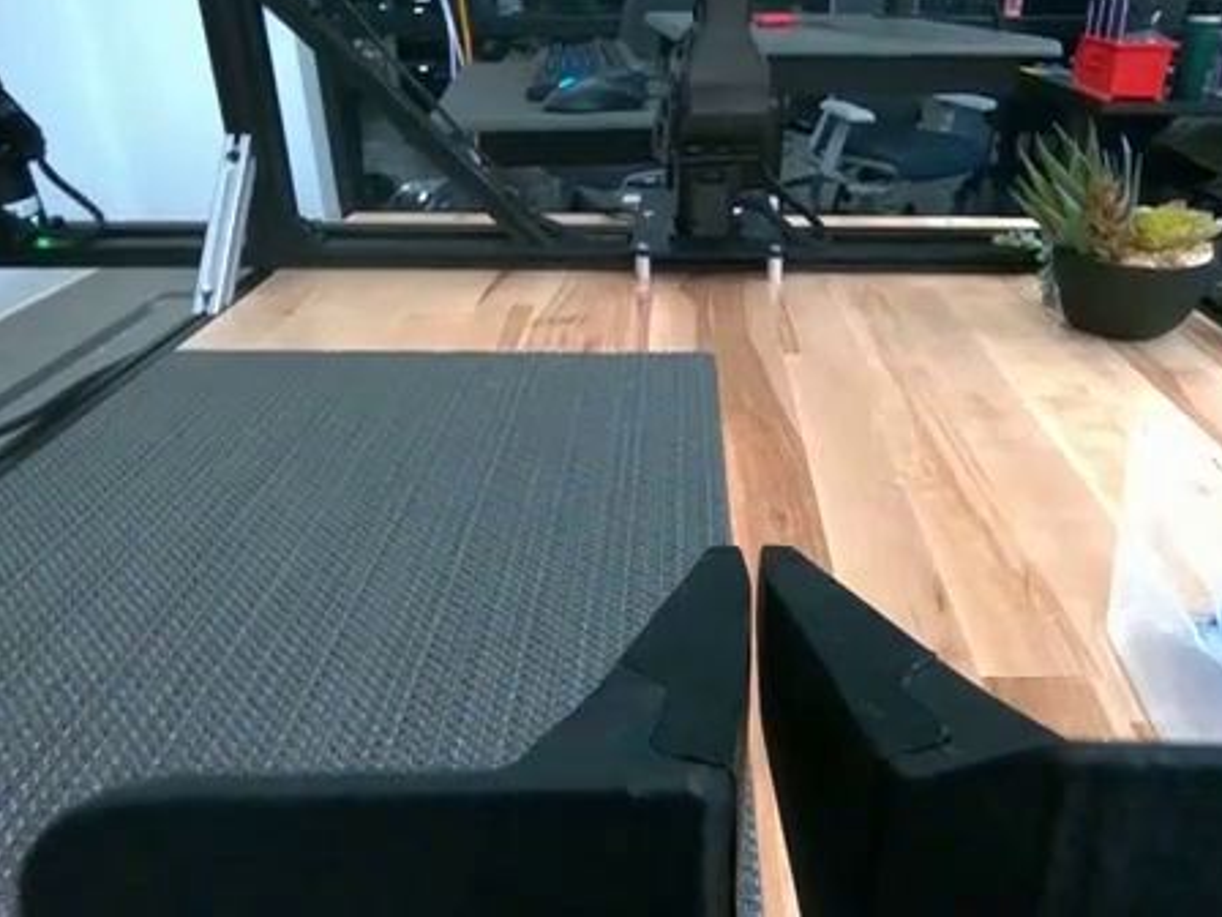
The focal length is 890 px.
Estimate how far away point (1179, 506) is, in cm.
41.3
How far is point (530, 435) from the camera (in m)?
0.47
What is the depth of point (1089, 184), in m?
0.59
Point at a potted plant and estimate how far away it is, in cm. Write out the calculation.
Pixel: (1130, 252)
Endpoints: (1023, 173), (1193, 310)
Size in the image = √((1193 − 1023)² + (310 − 173)²) = 218 px
Actual size ≈ 14.9 cm
Depth = focal length × actual size ÷ size in the image = 890 × 14.9 ÷ 218 = 60.8 cm
